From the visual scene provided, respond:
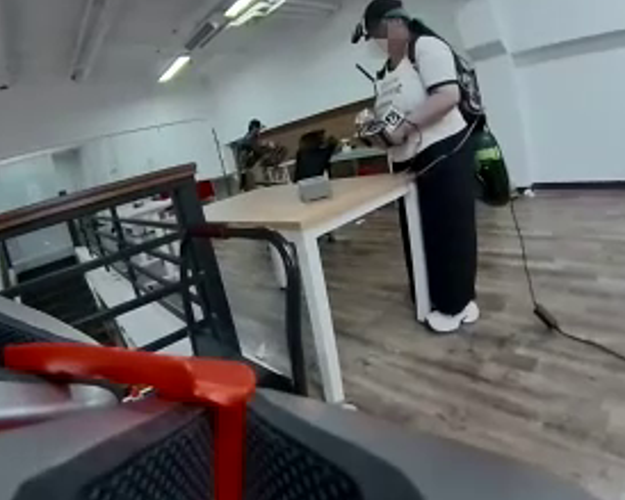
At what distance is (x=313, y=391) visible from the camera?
1.443 metres

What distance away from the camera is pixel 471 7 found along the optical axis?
311.4 centimetres

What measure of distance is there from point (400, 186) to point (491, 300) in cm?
88.6

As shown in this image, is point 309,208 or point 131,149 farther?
point 131,149

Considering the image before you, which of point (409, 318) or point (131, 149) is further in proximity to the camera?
point (131, 149)

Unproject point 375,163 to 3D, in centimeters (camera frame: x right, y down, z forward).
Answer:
(85.4, -113.3, 455.5)

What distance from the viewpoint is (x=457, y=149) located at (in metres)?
1.459

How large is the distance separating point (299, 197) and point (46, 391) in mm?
1496

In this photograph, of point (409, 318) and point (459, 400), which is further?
point (409, 318)

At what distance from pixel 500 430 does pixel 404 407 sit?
0.348 m

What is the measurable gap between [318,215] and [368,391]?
2.486ft

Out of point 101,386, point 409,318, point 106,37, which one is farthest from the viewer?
point 106,37

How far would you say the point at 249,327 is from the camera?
2.088 metres

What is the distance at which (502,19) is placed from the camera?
120.47 inches

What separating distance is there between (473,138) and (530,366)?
984 millimetres

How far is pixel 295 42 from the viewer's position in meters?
4.973

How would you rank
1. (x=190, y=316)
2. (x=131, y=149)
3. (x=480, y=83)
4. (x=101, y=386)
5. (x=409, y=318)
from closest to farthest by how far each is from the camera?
(x=101, y=386) < (x=190, y=316) < (x=409, y=318) < (x=480, y=83) < (x=131, y=149)

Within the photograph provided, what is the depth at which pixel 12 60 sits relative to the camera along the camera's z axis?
369.4 cm

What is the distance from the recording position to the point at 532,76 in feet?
10.430

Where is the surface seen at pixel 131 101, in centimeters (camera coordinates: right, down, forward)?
(-345.9, -293.8, 570.0)

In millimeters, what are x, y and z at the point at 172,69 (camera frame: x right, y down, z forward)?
(-2366, -3216, 5218)

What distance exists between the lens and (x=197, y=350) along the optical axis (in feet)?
3.355

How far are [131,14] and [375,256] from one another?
4592mm
